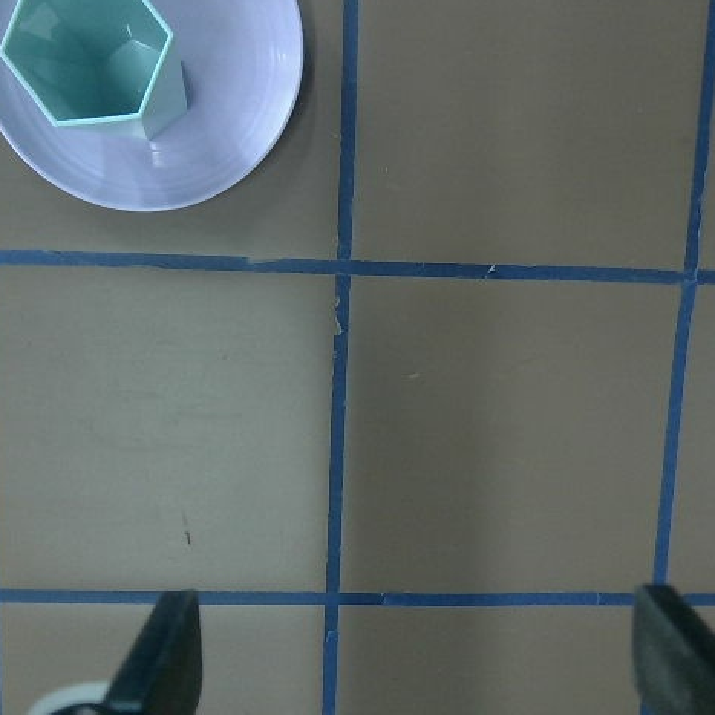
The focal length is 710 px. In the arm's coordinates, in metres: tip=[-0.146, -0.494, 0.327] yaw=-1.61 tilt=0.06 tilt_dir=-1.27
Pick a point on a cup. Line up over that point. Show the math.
Cup: at (88, 45)
Going straight down, the gripper lands at: (349, 388)
Offset right in the picture ≈ -0.156 m
Offset up in the picture ≈ 0.219 m
Picture right, in the arm's axes = (cos(yaw), sin(yaw)) = (cos(-1.61), sin(-1.61)) = (-0.039, -0.999)
Picture up, in the arm's axes = (-sin(yaw), cos(yaw)) = (0.999, -0.039)
Move = offset right × picture right + offset up × picture up = -0.156 × (-0.039, -0.999) + 0.219 × (0.999, -0.039) = (0.225, 0.147) m
New position = tip + move = (-0.146, -0.494) + (0.225, 0.147) = (0.079, -0.347) m
Distance to move = √(0.225² + 0.147²) = 0.269 m
Lined up already (within 0.02 m)? 0.269 ≥ 0.02, so no
